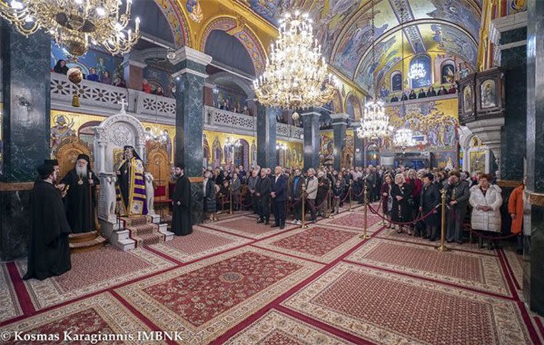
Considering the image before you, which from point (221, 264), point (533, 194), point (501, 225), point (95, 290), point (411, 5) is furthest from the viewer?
point (411, 5)

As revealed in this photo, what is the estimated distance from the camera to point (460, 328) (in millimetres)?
2730

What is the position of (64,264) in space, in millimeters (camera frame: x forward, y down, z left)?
(4188, 1465, 3311)

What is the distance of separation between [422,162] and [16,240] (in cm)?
2114

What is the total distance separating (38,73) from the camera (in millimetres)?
5047

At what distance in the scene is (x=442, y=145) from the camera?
18297mm

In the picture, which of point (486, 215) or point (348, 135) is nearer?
point (486, 215)

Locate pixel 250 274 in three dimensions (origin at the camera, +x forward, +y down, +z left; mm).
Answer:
(4129, 1612, 345)

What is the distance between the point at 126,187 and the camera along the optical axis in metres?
6.39

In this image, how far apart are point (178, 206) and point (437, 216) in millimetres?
6172

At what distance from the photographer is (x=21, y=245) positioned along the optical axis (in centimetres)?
482

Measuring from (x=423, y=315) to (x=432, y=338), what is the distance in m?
0.43

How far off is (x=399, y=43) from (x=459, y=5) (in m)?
6.20

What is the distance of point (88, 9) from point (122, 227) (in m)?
4.23

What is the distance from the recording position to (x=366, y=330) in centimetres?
270

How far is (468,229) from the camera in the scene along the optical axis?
18.9 ft

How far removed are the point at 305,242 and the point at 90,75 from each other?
11.4 meters

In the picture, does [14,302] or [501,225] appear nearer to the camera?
[14,302]

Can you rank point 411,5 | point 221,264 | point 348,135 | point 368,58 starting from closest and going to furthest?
point 221,264 < point 411,5 < point 368,58 < point 348,135

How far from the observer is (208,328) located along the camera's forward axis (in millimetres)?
2764

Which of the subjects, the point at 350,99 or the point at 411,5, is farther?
the point at 350,99

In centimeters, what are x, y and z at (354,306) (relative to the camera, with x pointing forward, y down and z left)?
(318, 162, -100)

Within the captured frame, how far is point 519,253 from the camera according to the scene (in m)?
5.03
